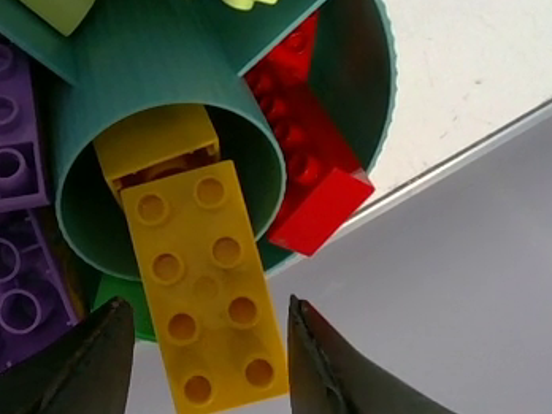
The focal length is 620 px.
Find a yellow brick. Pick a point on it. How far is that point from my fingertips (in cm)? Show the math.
Where the fingertips would meet: pixel (208, 302), depth ≈ 14.9 cm
Yellow brick: pixel (200, 270), depth ≈ 16.4 cm
Forward = object depth − fingertip depth = 16.4 − 14.9 = 1.5 cm
Right of the fingertips ≈ -0.3 cm
Down from the fingertips ≈ -0.7 cm
Total distance = √(forward² + right² + down²) = √(1.5² + (-0.3)² + (-0.7)²) = 1.7 cm
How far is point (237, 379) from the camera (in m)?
0.161
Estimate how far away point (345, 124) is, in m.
0.209
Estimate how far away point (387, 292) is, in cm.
39.2
